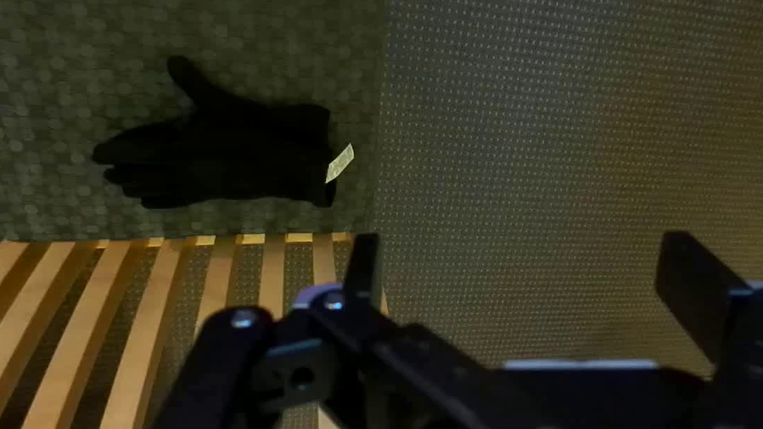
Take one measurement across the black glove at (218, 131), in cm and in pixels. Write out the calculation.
Actual size ≈ 22.3 cm
Edges: (121, 132), (326, 131)
Size in the image = √((326 - 121)² + (132 - 131)²) = 205 px
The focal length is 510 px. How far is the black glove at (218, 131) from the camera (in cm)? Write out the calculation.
Distance from the camera = focal length × actual size / size in the image = 510 × 22.3 / 205 = 55.5 cm
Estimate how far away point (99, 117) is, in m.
0.578
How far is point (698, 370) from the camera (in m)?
2.182
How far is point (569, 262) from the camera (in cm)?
174.2
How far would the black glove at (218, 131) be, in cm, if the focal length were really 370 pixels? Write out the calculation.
Distance from the camera = focal length × actual size / size in the image = 370 × 22.3 / 205 = 40.2 cm
